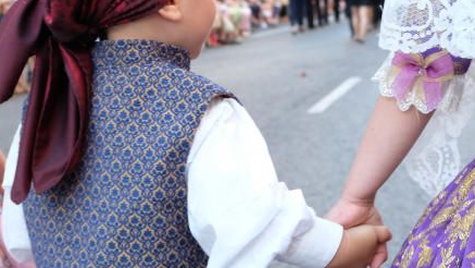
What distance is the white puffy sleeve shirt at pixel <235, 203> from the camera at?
1.41m
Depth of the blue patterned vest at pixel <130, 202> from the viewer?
1.45m
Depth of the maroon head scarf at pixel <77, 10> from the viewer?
1.48m
